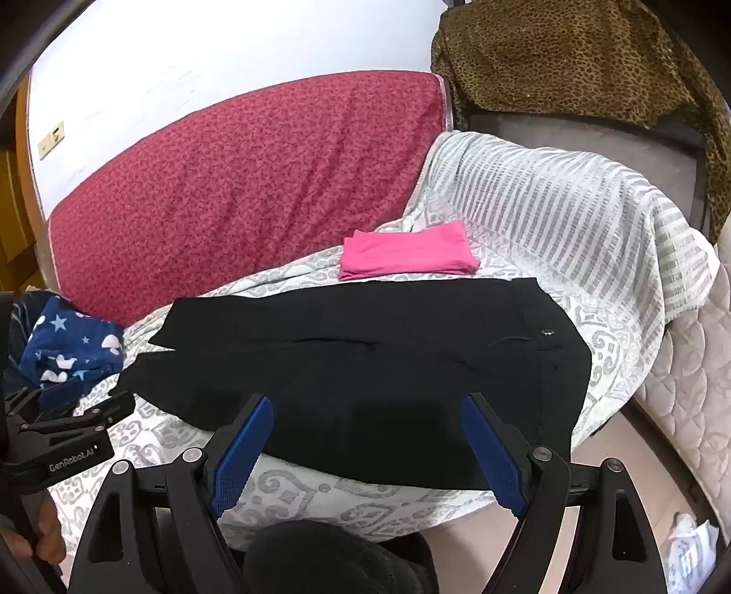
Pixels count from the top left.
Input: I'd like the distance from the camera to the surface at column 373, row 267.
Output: Around 59.1 centimetres.
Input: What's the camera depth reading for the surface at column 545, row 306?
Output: The camera is 37.7 centimetres from the surface at column 545, row 306.
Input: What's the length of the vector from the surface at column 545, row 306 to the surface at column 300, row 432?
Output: Best guess: 39.4 centimetres.
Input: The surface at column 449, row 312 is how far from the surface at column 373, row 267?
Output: Just about 23.4 centimetres.
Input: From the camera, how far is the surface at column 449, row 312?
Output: Its depth is about 40.9 centimetres.
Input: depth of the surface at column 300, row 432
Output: The surface at column 300, row 432 sits about 27.6 centimetres away.
